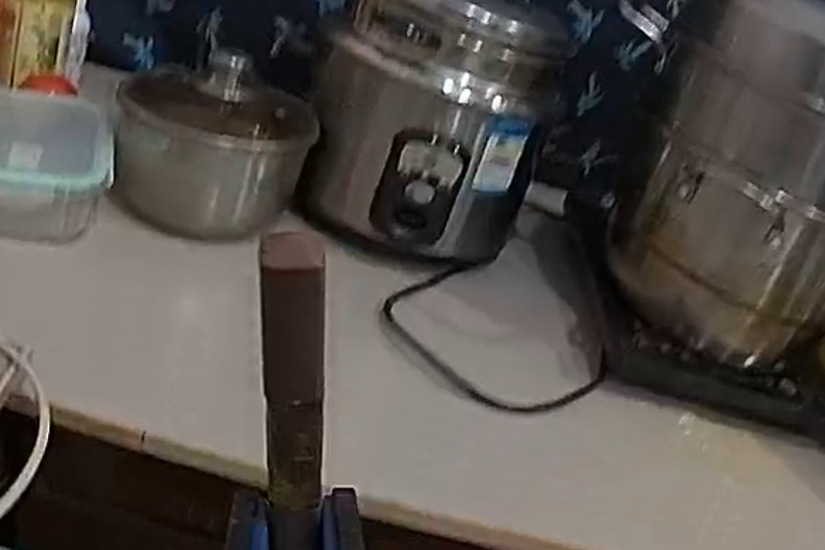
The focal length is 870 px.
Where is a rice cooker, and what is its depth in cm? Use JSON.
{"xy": [435, 88], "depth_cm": 73.1}
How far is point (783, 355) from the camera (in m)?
0.72
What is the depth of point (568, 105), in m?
1.01
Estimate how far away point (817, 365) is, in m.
0.77
